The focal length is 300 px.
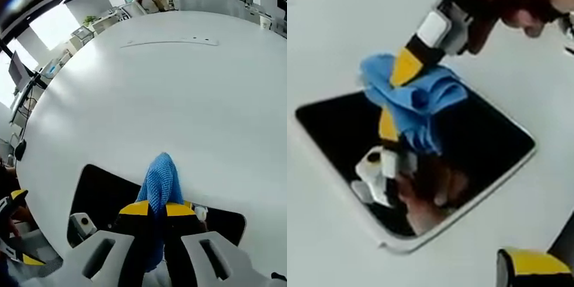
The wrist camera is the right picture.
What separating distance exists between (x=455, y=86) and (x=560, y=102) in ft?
1.080

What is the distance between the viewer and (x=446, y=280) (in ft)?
0.634

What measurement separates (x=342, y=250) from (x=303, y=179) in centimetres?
6.9

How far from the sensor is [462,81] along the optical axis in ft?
1.448

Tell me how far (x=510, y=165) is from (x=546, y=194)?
53 millimetres

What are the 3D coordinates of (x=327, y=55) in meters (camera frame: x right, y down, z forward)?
(-0.139, -0.123, 0.383)

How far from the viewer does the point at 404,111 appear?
0.947ft

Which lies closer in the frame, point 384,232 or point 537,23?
point 384,232

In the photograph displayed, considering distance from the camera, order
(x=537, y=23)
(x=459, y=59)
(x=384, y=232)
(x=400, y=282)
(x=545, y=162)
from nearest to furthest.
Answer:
(x=400, y=282) < (x=384, y=232) < (x=537, y=23) < (x=545, y=162) < (x=459, y=59)

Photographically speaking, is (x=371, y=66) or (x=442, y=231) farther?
(x=371, y=66)

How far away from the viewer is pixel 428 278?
0.191m

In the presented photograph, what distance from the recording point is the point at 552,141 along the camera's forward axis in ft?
1.292

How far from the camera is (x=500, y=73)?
0.521 metres

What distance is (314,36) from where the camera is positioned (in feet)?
1.401

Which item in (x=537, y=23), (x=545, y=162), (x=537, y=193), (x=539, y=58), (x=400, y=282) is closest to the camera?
(x=400, y=282)

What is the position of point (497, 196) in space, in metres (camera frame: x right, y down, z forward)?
(0.065, 0.048, 0.274)

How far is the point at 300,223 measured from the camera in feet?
0.611

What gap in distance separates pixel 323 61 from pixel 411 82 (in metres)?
0.150

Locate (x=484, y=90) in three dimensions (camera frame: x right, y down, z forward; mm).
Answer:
(84, -76, 439)

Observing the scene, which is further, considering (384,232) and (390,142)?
(390,142)

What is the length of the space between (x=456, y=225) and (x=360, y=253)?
3.19 inches

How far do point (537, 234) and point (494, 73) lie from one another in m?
0.322

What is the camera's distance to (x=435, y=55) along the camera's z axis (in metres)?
0.277
